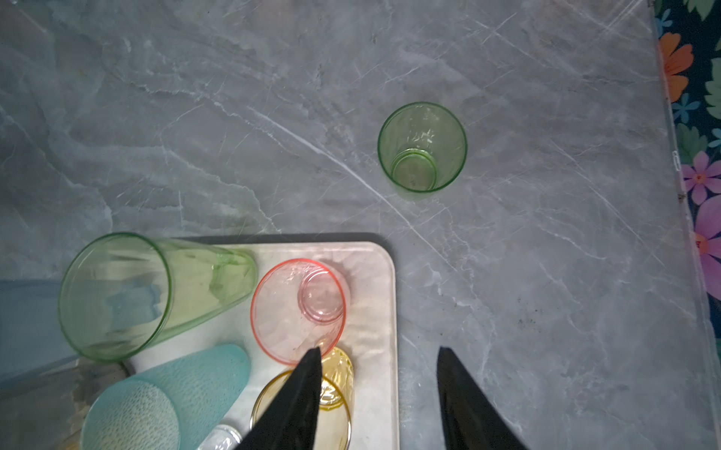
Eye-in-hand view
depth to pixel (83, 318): 18.4 cm
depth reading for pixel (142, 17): 37.7 cm
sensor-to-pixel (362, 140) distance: 33.6 cm
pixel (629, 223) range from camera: 30.5 cm
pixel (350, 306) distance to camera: 30.4 cm
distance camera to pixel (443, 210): 31.8 cm
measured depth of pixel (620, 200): 31.0 cm
